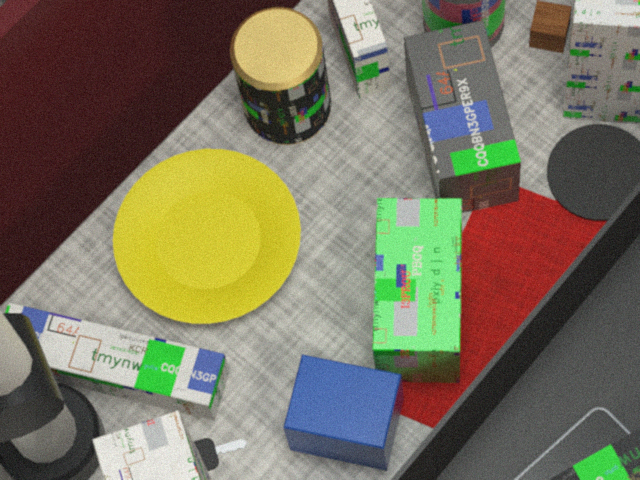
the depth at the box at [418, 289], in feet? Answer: 4.7ft
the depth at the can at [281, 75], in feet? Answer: 4.8ft
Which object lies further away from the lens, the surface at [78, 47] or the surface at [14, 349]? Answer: the surface at [78, 47]
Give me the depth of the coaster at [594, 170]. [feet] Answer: 5.0ft
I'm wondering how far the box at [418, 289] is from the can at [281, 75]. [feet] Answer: 0.7ft
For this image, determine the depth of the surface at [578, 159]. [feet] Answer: 5.1ft
